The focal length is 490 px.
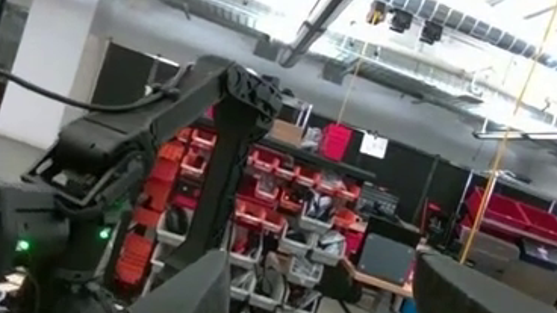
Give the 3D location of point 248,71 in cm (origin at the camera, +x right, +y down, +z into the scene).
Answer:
(-3.5, -10.0, 58.6)

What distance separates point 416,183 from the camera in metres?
4.95

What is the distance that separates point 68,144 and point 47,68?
5.17m

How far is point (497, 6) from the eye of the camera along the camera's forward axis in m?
3.95

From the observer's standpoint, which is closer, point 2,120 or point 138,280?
point 138,280

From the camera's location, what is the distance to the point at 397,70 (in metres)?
4.79

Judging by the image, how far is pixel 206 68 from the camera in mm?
548

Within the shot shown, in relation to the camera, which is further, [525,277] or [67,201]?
[525,277]

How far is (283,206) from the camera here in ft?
7.63

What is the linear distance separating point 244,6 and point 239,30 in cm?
25.2

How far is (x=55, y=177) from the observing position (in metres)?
0.41

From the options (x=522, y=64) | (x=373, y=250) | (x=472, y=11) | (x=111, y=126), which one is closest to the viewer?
(x=111, y=126)

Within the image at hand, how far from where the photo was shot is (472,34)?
413.4 centimetres

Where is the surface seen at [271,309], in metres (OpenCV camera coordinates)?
(-0.034, 0.738, 2.314)

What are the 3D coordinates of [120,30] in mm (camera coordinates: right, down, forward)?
(-1621, -1279, 5055)

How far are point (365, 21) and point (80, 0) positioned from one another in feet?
9.46

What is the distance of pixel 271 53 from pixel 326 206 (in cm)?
302.3

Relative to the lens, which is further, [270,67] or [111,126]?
[270,67]

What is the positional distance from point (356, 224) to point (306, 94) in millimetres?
2747

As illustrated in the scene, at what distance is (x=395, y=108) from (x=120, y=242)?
326.6 cm

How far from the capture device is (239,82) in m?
0.58

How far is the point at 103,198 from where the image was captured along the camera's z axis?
40.4cm

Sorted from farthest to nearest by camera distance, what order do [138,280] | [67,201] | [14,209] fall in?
[138,280]
[67,201]
[14,209]
